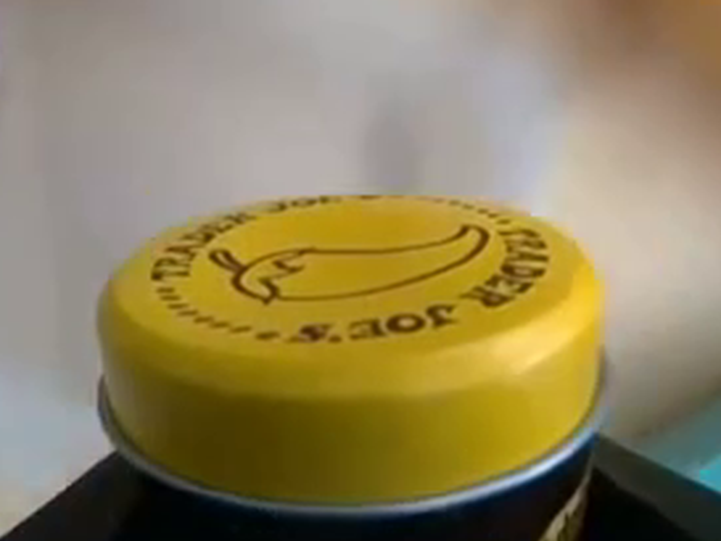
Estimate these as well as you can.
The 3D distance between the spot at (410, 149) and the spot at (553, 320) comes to 0.20 metres.
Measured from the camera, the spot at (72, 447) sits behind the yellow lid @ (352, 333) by 0.17 metres.
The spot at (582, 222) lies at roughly 0.29 metres from the camera.
